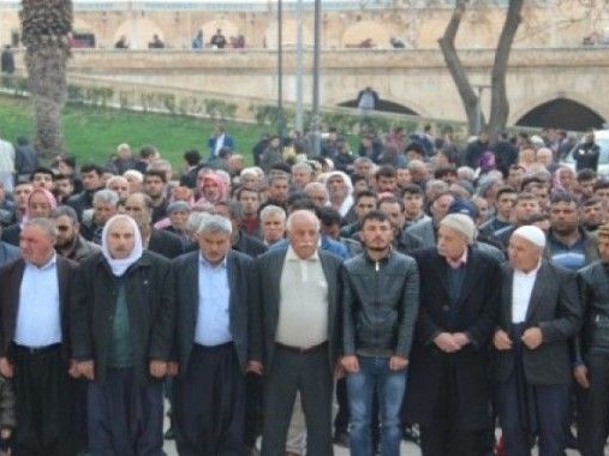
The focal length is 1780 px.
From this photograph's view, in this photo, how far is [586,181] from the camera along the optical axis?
16501mm

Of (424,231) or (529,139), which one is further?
(529,139)

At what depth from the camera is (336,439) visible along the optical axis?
1254cm

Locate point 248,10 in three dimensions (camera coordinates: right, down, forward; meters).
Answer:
(-1.93, -7.47, 60.82)

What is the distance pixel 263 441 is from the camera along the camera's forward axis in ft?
36.5

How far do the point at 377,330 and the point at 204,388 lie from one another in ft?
3.72

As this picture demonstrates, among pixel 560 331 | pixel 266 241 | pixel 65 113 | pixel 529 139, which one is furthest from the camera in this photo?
pixel 65 113

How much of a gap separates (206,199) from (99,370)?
15.0 feet

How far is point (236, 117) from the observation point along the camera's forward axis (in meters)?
45.5

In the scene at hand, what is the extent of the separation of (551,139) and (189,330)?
26367 millimetres

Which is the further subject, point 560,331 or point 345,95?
point 345,95

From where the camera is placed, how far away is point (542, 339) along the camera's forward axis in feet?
35.4

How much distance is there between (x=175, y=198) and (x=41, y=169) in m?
2.26

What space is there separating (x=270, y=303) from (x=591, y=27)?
47.0 m

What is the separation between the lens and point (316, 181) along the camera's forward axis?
15578mm

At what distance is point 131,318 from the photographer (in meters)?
10.9

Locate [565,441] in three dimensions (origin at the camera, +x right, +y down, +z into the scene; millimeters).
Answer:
(1611, 1318, 10967)

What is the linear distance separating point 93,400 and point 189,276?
3.17 feet

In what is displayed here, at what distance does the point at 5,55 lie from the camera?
47.0 metres

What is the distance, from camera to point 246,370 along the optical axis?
11.1 m

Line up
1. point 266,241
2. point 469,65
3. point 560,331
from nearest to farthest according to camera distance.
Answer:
point 560,331
point 266,241
point 469,65

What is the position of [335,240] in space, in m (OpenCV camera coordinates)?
(0.22, 0.09, 12.62)

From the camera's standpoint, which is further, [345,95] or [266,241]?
[345,95]
